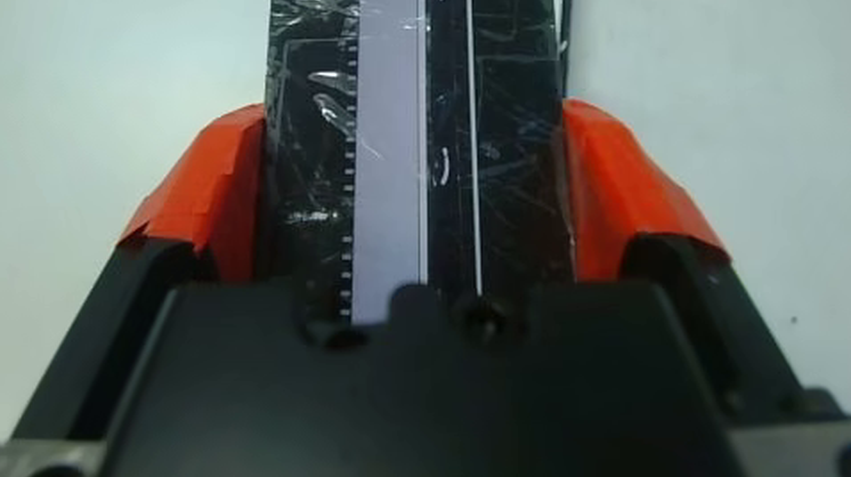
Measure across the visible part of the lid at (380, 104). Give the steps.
Real size ~ 6.1 cm
Edges: (268, 104), (560, 105)
Size in the image = sqrt((560 - 268)**2 + (105 - 104)**2) = 292 px
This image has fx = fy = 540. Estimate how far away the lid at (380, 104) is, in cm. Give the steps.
Distance from the camera = focal length * real size / size in the image = 540 * 6.1 / 292 = 11.3 cm
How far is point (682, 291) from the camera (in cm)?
7.5
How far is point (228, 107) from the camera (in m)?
0.186
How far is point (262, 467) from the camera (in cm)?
4.4
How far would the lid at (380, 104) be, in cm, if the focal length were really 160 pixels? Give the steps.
Distance from the camera = focal length * real size / size in the image = 160 * 6.1 / 292 = 3.3 cm
